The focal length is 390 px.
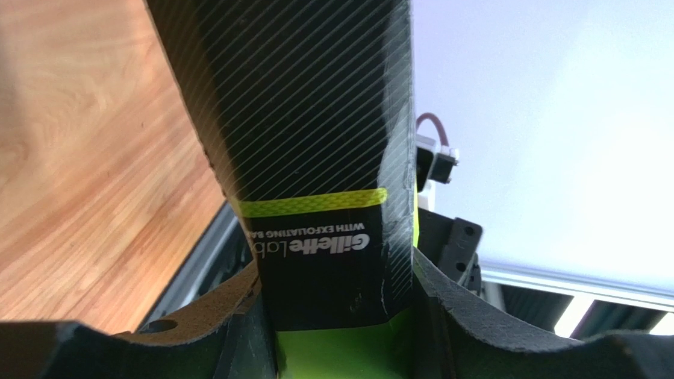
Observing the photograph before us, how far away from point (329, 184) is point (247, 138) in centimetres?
1.9

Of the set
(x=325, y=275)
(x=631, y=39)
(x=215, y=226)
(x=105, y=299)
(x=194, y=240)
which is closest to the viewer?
(x=325, y=275)

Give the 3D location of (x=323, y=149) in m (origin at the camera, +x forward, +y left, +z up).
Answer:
(0.078, 0.003, 0.008)

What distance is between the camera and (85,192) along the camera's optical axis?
0.225 m

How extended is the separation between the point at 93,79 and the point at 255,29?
0.196 m

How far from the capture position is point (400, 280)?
99 mm

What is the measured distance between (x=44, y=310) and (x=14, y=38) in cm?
13.4

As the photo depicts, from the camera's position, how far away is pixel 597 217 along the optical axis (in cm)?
72.2

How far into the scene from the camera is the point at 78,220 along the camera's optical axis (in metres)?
0.222

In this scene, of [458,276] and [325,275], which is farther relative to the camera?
[458,276]

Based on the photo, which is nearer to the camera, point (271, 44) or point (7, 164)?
point (271, 44)

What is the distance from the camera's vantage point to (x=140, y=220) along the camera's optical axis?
282mm

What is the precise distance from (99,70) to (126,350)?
0.228 m

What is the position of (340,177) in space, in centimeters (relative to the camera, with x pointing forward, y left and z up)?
(8.1, -0.1, 0.2)

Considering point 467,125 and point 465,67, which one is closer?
point 465,67

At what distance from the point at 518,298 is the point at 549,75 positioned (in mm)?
4186

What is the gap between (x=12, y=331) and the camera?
0.033 m

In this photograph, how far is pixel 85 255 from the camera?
231 millimetres

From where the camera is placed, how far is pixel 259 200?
0.084 meters

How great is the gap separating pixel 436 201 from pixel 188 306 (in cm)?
71.9

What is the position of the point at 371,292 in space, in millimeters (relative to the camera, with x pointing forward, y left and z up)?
(96, -9, -25)

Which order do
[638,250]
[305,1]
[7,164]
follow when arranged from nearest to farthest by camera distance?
[305,1]
[7,164]
[638,250]

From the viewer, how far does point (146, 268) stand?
29.7 centimetres
